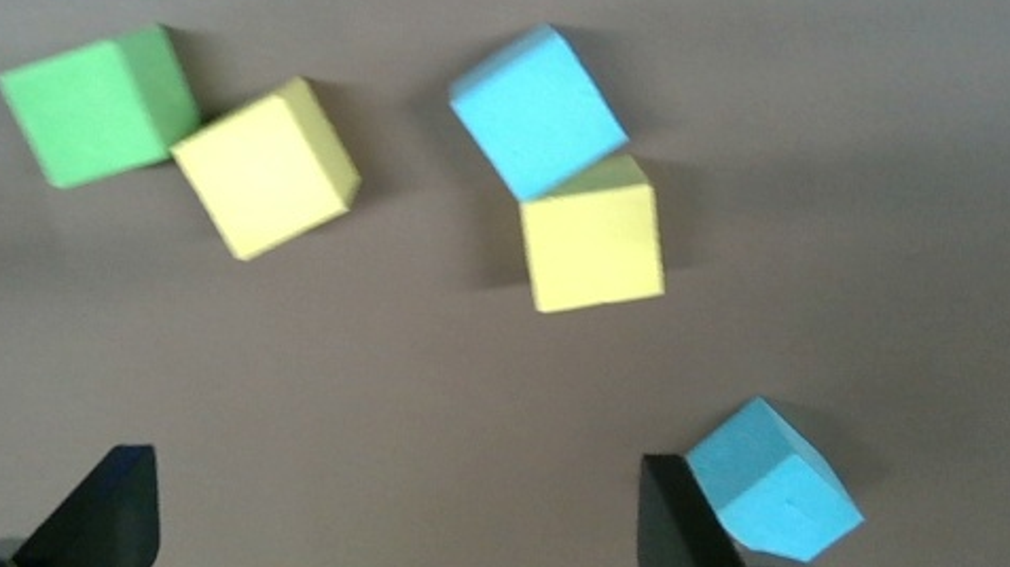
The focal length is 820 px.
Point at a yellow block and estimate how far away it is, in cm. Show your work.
Position in the image: (272, 174)
Opposite edges: (207, 207), (336, 135)
Apparent span = sqrt((336 - 207)^2 + (207 - 135)^2) = 148 px
True span ≈ 7.6 cm
Depth = focal length * true span / apparent span = 820 * 7.6 / 148 = 42.1 cm
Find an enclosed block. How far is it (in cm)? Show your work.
Position in the image: (102, 111)
Opposite edges: (26, 134), (187, 82)
Apparent span = sqrt((187 - 26)^2 + (134 - 82)^2) = 169 px
True span ≈ 8.2 cm
Depth = focal length * true span / apparent span = 820 * 8.2 / 169 = 39.8 cm
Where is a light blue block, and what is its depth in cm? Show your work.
Position in the image: (532, 106)
Opposite edges: (483, 150), (590, 78)
Apparent span = sqrt((590 - 483)^2 + (150 - 78)^2) = 129 px
True span ≈ 5.9 cm
Depth = focal length * true span / apparent span = 820 * 5.9 / 129 = 37.5 cm
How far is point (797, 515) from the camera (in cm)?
44.6
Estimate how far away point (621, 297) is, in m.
0.410
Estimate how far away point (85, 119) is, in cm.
38.6
